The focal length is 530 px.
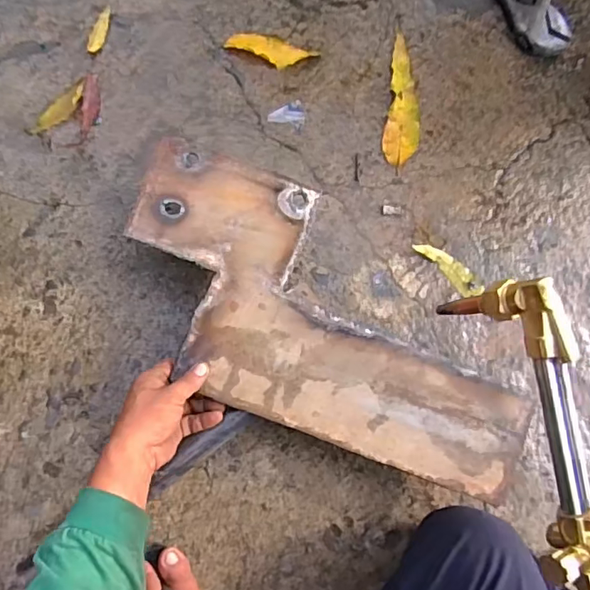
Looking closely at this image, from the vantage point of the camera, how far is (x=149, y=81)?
72.1 centimetres

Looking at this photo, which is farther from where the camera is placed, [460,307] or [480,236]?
[480,236]

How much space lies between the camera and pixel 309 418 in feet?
1.85

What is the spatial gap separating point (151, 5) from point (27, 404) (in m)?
0.55

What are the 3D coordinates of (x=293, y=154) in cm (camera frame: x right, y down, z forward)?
(-0.6, -17.6, 71.8)

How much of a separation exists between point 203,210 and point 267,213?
73mm

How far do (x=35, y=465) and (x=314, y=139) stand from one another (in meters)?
0.53

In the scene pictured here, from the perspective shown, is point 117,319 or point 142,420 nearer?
point 142,420

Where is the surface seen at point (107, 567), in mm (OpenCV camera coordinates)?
(-156, 226, 399)

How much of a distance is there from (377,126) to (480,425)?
41.1 cm

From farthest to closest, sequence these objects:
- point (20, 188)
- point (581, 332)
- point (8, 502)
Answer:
1. point (581, 332)
2. point (20, 188)
3. point (8, 502)

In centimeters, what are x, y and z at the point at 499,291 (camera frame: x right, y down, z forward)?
(13.7, 0.1, 37.4)

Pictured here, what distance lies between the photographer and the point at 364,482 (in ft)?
2.03

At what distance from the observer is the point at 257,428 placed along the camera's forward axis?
616 millimetres

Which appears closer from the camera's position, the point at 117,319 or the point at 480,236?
the point at 117,319

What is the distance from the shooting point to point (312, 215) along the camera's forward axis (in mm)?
616

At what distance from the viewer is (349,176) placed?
72.2cm

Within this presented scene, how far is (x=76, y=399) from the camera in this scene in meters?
0.59

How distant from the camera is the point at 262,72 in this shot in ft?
2.44

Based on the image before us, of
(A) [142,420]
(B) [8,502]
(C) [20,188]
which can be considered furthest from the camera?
(C) [20,188]

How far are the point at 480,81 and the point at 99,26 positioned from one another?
517 mm

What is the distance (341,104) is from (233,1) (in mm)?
205

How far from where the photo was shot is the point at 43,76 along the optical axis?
0.70m
